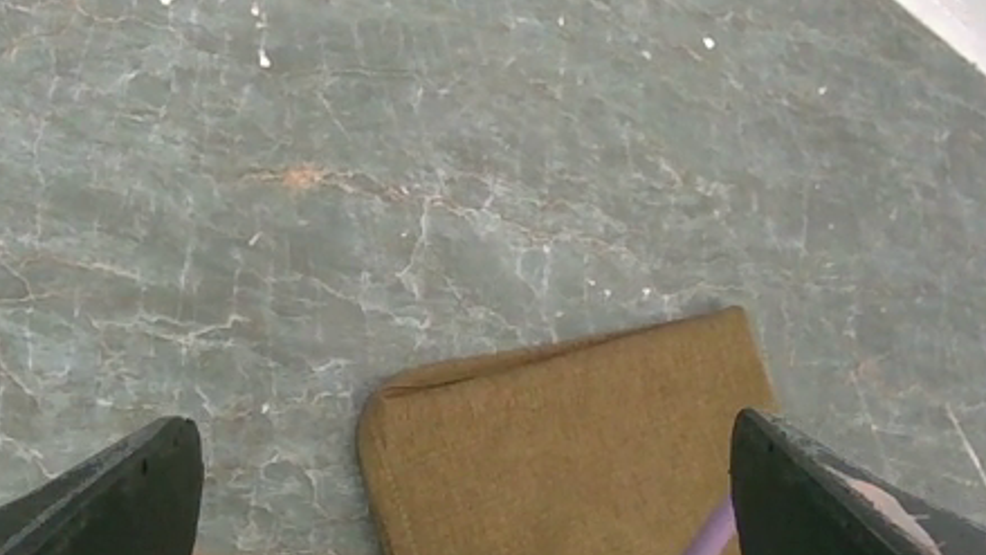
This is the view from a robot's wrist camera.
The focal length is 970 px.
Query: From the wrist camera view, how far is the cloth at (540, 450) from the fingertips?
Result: 31.0 centimeters
